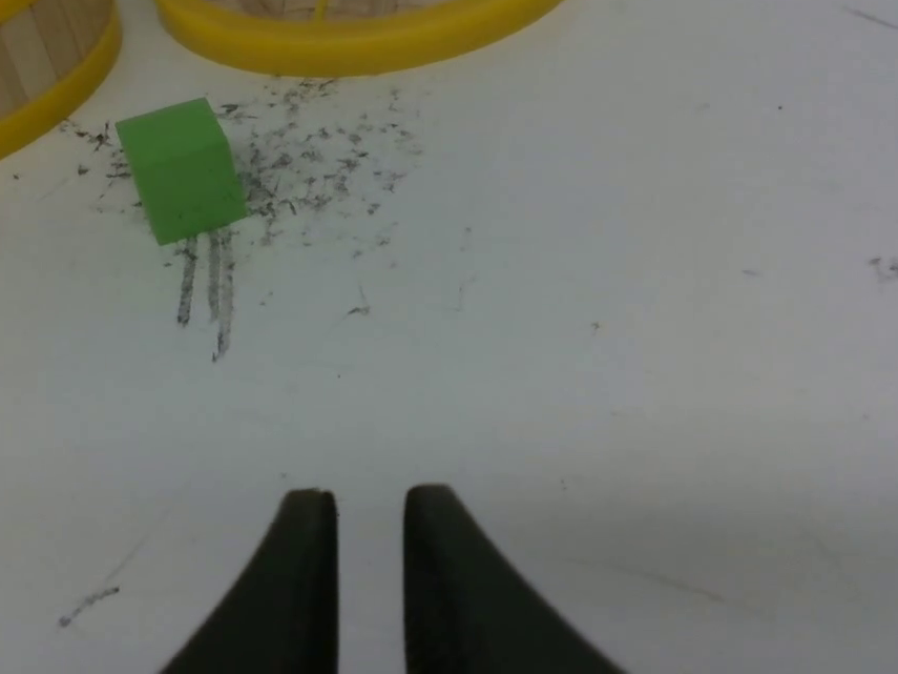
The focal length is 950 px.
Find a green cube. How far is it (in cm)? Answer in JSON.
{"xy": [173, 139], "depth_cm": 33.9}
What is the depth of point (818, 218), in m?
0.318
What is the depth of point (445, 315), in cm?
30.7
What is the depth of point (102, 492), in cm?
27.4
